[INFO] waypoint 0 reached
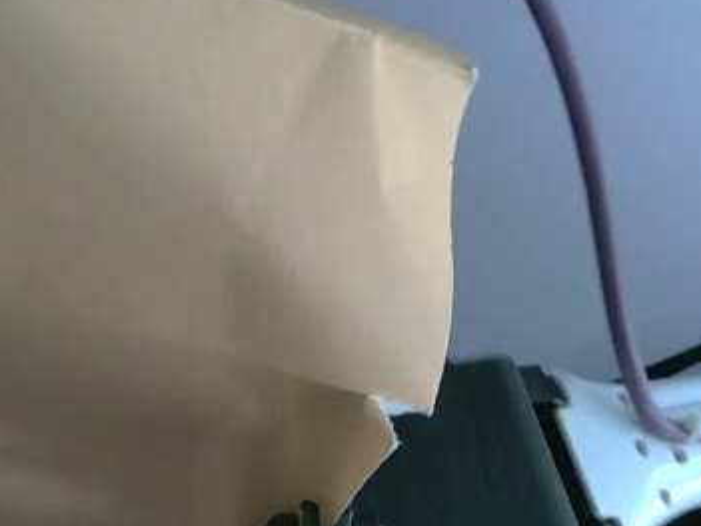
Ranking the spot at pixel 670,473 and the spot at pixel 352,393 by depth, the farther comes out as the spot at pixel 670,473.
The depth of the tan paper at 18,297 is 4.2 in.
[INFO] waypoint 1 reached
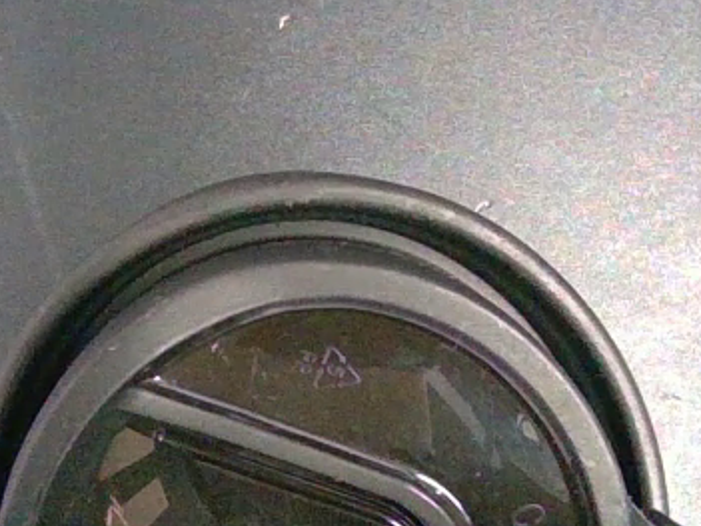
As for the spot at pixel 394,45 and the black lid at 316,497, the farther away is the spot at pixel 394,45.
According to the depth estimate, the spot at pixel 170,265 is 3.6 in from the camera.
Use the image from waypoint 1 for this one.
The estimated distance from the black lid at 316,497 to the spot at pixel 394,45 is 5.4 in.
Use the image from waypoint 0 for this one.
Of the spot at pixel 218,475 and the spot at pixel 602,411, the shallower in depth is the spot at pixel 218,475.
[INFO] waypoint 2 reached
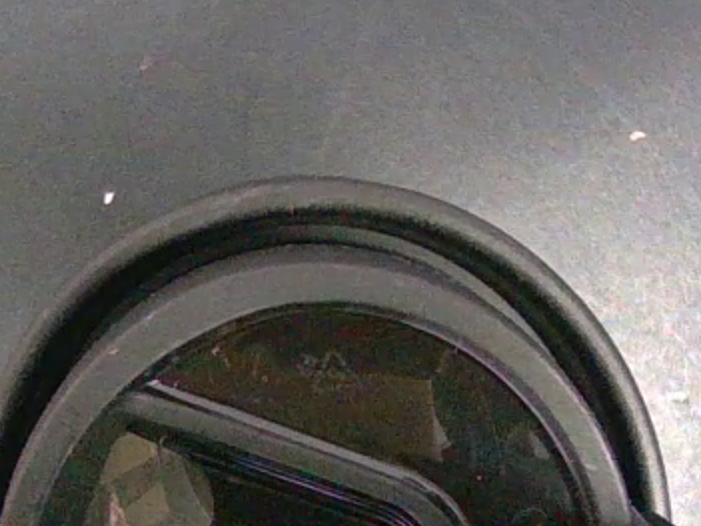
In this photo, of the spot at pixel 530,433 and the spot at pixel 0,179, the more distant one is the spot at pixel 0,179.
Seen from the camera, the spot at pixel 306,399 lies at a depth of 3.4 in.
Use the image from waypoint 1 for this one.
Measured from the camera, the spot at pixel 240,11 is 7.6 in away.
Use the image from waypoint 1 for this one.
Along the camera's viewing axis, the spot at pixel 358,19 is 7.7 in out.
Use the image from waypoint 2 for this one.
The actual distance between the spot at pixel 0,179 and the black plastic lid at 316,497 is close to 5.3 in.
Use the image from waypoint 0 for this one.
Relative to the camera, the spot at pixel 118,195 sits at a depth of 4.0 in.
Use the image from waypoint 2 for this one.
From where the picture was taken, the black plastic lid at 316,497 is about 3.4 in away.
